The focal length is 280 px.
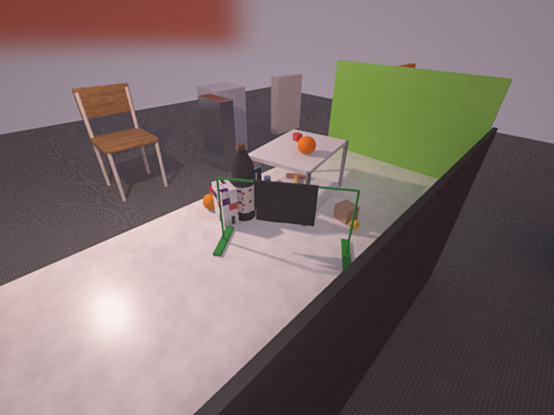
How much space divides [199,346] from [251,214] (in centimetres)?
55.0

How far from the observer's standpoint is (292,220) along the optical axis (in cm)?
94.6

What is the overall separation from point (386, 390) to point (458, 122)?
1.251 m

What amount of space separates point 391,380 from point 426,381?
154mm

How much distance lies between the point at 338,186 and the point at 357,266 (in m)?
0.914

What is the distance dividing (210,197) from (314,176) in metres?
0.560

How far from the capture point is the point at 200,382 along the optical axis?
2.057 feet

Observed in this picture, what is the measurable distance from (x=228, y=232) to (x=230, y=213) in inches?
2.85

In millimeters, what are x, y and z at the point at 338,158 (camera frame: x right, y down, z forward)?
(368, -293, 1685)

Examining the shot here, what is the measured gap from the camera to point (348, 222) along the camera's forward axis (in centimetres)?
113.4

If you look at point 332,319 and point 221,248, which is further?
point 221,248

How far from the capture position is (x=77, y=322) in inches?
29.38

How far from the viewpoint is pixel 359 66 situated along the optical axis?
153.9 cm

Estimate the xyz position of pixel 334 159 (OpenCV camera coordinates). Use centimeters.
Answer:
(34.5, -28.7, 167.5)

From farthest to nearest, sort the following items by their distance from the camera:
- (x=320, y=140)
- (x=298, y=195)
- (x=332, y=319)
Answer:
(x=320, y=140)
(x=298, y=195)
(x=332, y=319)

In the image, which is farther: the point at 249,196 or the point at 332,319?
the point at 249,196

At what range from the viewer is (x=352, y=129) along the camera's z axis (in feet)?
5.627

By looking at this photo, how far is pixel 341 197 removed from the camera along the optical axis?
4.293ft

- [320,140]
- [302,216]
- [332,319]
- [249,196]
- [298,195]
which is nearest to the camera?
[332,319]

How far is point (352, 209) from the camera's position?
43.78 inches

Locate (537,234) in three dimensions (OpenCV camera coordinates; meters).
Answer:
(1.960, 0.206, 2.115)

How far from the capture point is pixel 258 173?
132.9 cm
